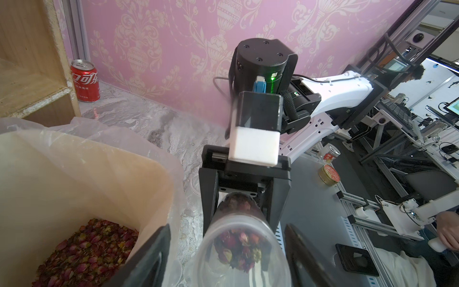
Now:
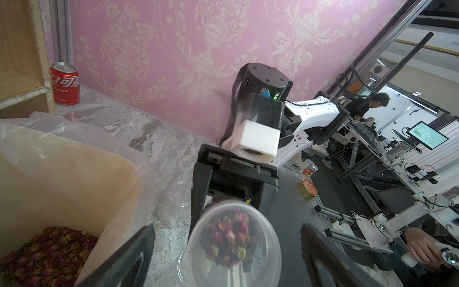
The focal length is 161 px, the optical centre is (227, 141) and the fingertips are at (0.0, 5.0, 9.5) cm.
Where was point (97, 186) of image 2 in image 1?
[128, 185]
